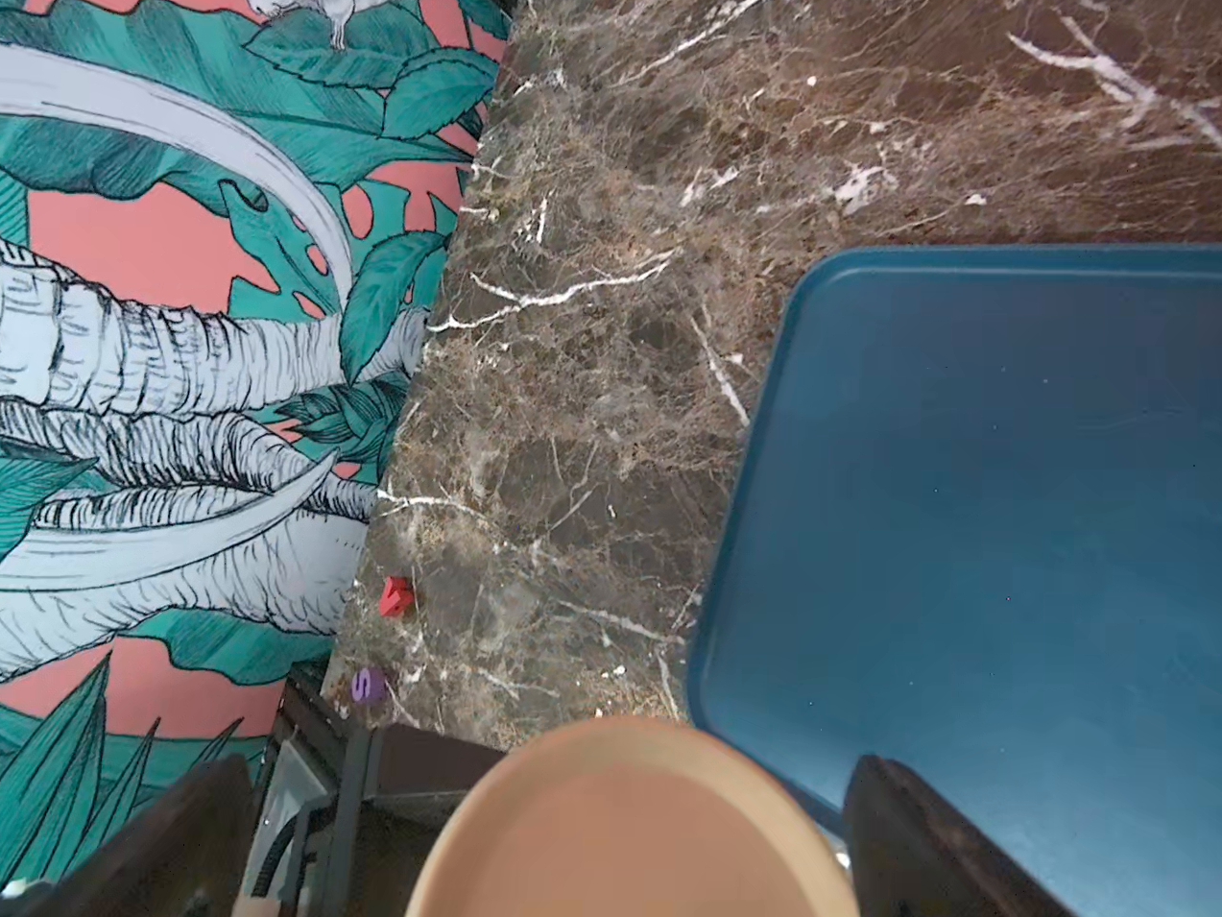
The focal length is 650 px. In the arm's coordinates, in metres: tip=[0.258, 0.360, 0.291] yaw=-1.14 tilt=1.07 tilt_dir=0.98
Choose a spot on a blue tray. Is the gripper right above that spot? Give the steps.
Blue tray: pixel (990, 606)
Where the gripper would land: (979, 729)
Gap right in the image ≈ 0.014 m
Gap up in the image ≈ 0.047 m
Image right, in the arm's axes = (cos(yaw), sin(yaw)) = (cos(-1.14), sin(-1.14)) = (0.418, -0.909)
Image up, in the arm's axes = (-sin(yaw), cos(yaw)) = (0.909, 0.418)
Move = gap right × image right + gap up × image up = 0.014 × (0.418, -0.909) + 0.047 × (0.909, 0.418) = (0.049, 0.007) m
Goal = tip + move = (0.258, 0.360) + (0.049, 0.007) = (0.307, 0.367) m
Distance to move = √(0.049² + 0.007²) = 0.049 m
Lined up (within 0.02 m)? 0.049 ≥ 0.02, so no
